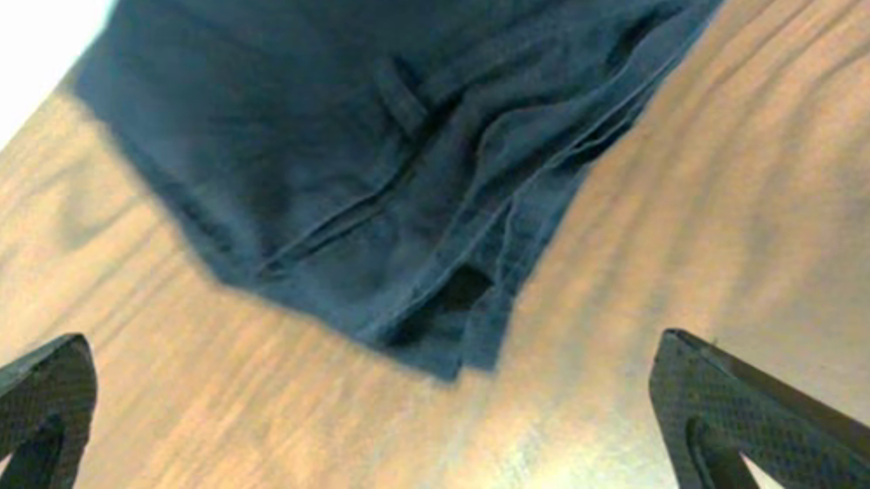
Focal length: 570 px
The along-axis distance from the fingertips to the navy cloth at <402, 27> works out to 19.9 cm.
The lateral correction needed for the navy cloth at <402, 27> is to the right.
In the gripper's frame, the navy cloth at <402, 27> sits relative to its pointing line, up or down, at 2.3 cm up.
